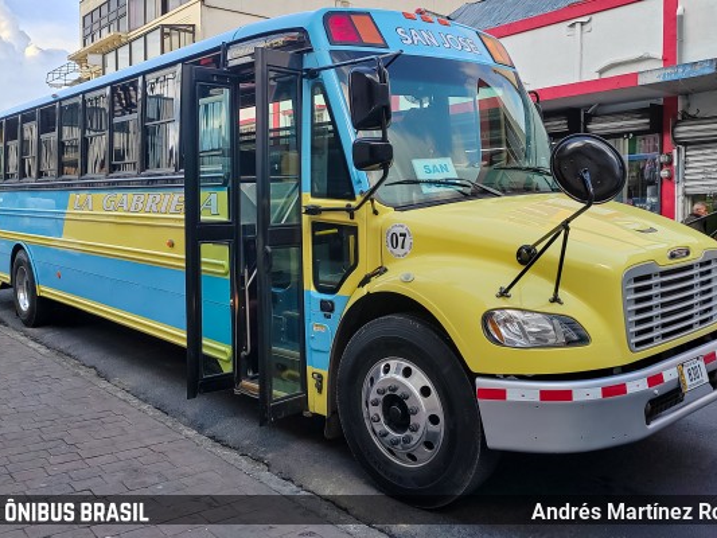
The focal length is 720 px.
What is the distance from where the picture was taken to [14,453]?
4793 millimetres

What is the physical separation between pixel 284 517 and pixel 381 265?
1.46 metres

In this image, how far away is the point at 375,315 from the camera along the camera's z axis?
13.5ft

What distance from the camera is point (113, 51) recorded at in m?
35.4

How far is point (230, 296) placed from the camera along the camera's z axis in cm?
519

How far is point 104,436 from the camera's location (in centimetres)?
511

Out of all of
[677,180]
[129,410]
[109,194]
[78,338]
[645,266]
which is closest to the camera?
[645,266]

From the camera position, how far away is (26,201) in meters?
9.28

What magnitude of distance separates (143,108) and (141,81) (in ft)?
0.83

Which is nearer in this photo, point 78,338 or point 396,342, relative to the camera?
point 396,342

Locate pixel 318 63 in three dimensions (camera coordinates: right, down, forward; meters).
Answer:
(-0.24, -1.24, 4.33)

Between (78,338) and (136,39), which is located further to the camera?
(136,39)

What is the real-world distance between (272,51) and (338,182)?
86 cm

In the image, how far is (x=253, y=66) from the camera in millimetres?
4932

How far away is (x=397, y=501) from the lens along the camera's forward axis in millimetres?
3992

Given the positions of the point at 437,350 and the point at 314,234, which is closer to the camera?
the point at 437,350

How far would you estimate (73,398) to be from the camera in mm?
6046

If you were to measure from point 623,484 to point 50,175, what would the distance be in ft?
23.7

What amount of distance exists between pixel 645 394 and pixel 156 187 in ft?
14.5

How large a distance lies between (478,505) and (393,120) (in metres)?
2.25

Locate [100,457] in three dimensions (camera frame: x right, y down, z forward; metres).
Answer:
(-1.68, 1.23, 4.69)

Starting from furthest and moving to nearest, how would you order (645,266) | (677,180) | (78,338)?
(677,180) → (78,338) → (645,266)

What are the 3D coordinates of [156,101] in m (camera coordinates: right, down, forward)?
(-1.77, -1.47, 6.31)
